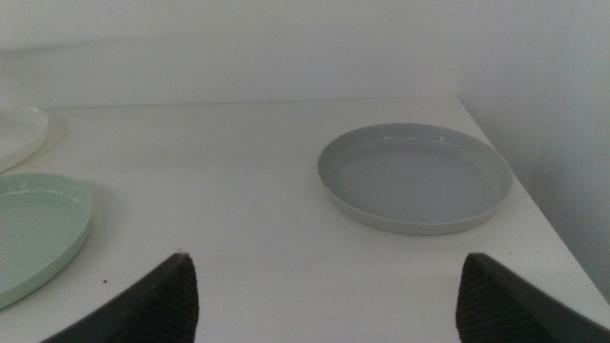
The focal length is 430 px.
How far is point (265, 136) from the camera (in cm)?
53.4
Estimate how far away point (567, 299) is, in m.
0.303
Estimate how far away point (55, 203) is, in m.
0.415
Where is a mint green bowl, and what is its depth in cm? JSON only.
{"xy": [34, 233], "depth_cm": 37.8}
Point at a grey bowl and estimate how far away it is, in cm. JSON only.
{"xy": [414, 176], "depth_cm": 43.9}
